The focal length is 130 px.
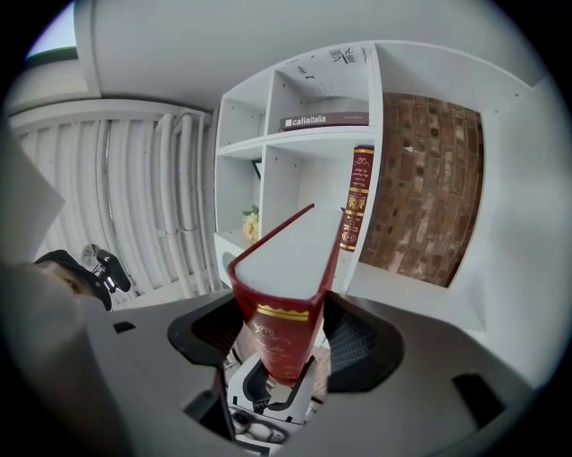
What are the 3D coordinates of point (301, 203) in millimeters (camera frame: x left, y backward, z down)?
(-74, -621, -111)

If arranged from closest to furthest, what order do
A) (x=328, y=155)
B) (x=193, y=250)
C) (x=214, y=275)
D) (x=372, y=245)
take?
(x=328, y=155) < (x=372, y=245) < (x=193, y=250) < (x=214, y=275)

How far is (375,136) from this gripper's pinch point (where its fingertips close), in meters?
0.336

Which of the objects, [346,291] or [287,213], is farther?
[287,213]

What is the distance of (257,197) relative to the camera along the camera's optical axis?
2.501ft

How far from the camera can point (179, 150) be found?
1025mm

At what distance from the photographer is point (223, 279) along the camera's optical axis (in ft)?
2.388

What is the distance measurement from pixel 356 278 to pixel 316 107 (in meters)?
0.702

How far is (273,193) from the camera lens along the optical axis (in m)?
0.469

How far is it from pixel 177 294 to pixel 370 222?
195.5cm

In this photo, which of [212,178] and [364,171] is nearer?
[364,171]

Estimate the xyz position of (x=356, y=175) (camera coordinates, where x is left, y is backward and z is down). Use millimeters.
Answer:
(-168, -290, -125)

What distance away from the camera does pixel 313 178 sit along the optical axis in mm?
559

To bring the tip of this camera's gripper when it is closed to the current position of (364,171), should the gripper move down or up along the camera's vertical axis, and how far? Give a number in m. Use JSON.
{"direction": "up", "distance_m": 0.185}

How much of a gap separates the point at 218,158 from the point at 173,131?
1.020 m

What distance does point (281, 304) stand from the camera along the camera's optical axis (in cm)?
6.2

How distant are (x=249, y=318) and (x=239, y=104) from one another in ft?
2.703

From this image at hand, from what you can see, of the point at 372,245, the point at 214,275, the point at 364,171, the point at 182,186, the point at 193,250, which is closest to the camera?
the point at 364,171

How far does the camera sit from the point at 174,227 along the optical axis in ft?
3.125

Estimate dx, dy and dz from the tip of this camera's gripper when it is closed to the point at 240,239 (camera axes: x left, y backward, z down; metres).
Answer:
(0.204, -0.507, 0.003)

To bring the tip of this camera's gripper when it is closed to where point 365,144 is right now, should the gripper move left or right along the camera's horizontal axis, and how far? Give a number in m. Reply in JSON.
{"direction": "right", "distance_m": 0.192}

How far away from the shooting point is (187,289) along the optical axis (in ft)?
3.703

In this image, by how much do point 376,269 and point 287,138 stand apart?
0.555 meters

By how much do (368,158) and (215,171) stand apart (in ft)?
2.019

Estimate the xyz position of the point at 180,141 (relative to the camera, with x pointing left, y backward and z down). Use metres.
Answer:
(0.836, -0.807, -0.689)

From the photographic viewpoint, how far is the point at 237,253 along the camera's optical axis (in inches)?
22.00

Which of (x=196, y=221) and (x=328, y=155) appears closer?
(x=328, y=155)
